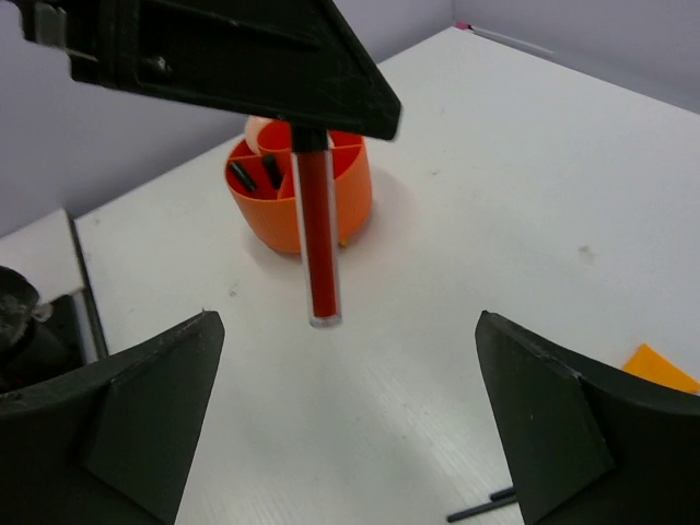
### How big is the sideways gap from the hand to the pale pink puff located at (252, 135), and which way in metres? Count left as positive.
+0.104

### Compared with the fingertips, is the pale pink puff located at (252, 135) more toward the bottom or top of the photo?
Top

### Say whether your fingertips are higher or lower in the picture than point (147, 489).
Higher

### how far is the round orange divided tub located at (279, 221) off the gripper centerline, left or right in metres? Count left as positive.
+0.066

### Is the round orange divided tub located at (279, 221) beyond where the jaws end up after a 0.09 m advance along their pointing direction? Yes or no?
Yes

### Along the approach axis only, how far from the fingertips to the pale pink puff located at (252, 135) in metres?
0.324

